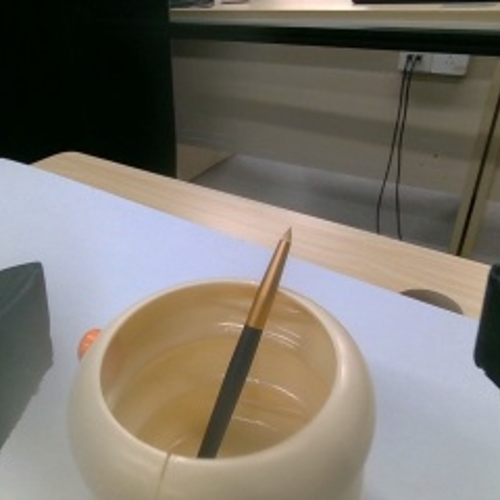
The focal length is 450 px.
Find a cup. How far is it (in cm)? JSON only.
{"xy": [292, 455], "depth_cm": 11.9}
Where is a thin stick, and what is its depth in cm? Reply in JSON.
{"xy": [246, 346], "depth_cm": 16.9}
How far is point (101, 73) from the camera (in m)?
1.13
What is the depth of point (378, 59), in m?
1.26
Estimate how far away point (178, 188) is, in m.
0.54
